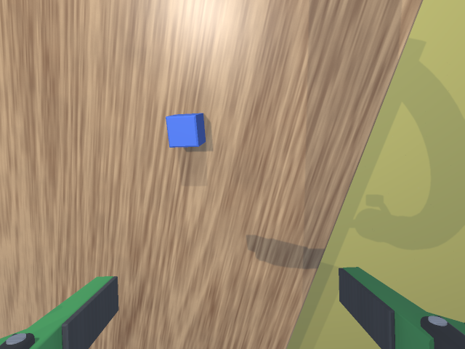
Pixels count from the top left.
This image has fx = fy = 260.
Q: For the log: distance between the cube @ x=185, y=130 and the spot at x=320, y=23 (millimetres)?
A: 161 millimetres
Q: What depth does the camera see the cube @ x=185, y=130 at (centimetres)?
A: 26.2 centimetres
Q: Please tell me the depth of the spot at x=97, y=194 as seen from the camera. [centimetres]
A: 33.9 centimetres
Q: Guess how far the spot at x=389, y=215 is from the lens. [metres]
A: 1.141 metres
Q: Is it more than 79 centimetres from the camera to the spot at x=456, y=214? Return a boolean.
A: true
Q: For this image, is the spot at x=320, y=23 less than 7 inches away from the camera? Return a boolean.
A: false
